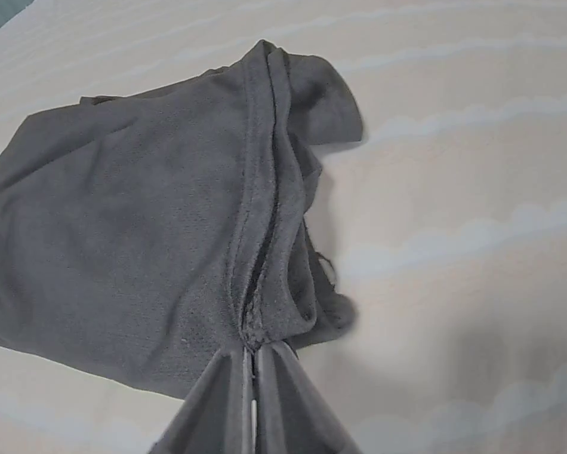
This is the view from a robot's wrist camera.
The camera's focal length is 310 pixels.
Which is closer: pixel (207, 150), pixel (221, 238)?
pixel (221, 238)
Which is closer: pixel (43, 364), pixel (215, 66)?
pixel (43, 364)
What is the direct line distance between pixel (215, 66) and pixel (336, 193) (mm)? Digits only.
167
Give me the range from the camera to pixel (336, 193). Use mm. Digits only.
161
From the camera, how far is pixel (34, 347) (mm)? Digits only.
132
Can you tell how far pixel (339, 92) is from the camera (mm)? Digits only.
164
Roughly how far is pixel (207, 150) from pixel (339, 92) in the actual scene (mm)? Digits only.
81
If you stretched a string from pixel (34, 347) straight to pixel (43, 364), how long would it be (mm)? Digits only.
11
